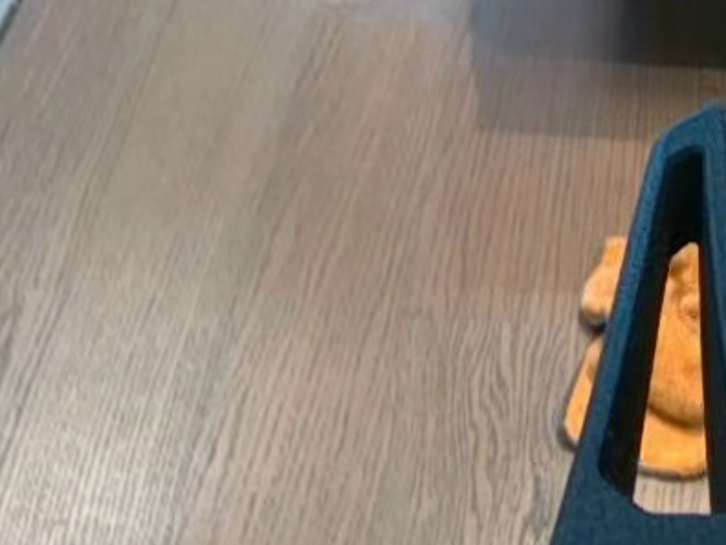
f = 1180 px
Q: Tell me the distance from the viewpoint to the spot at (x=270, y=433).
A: 34.6 inches.
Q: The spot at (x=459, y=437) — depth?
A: 33.7 inches.
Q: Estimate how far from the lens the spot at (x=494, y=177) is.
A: 38.5 inches.
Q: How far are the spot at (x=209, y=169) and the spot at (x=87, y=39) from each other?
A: 7.7 inches.
